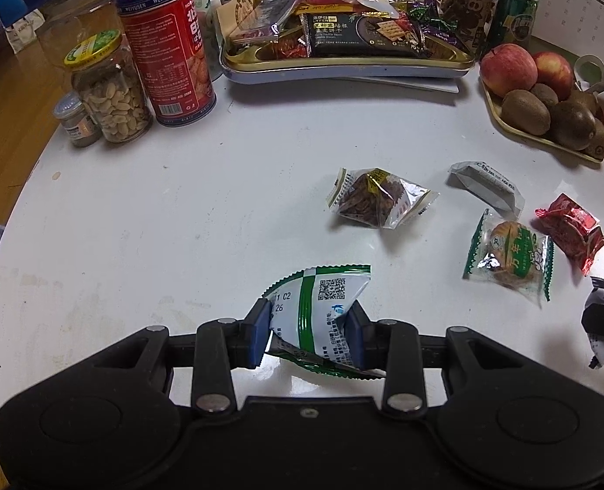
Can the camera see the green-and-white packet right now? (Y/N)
Y

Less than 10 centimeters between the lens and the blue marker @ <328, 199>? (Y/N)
not visible

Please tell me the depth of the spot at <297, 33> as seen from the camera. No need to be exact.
about 29 centimeters

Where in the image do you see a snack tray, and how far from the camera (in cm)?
<351, 65>, 28 centimeters

